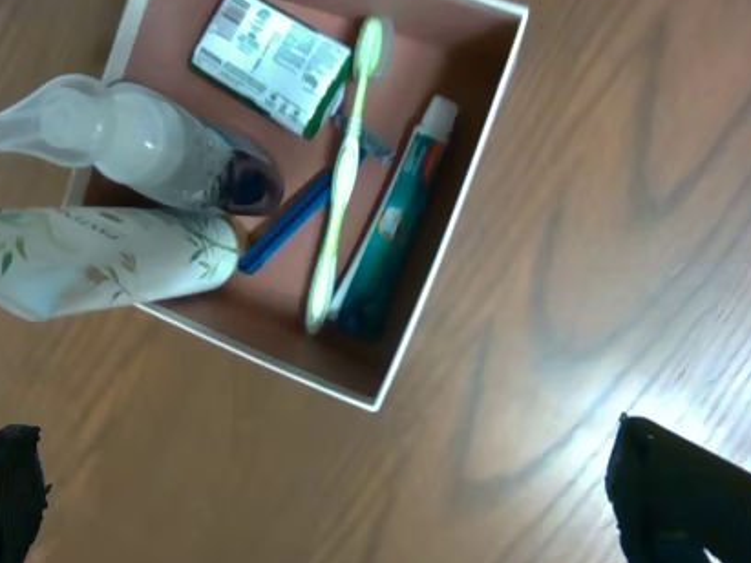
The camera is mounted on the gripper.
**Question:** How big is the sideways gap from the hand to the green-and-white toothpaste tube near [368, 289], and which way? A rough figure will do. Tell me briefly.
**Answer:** About 0.03 m right.

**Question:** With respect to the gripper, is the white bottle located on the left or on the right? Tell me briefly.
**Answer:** Left, judging by the image.

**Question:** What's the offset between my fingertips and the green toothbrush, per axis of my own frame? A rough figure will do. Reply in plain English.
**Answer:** To get to the green toothbrush: 0.03 m right, 0.03 m up and 0.28 m forward.

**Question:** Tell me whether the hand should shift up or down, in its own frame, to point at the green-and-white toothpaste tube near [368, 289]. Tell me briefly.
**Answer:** It's down.

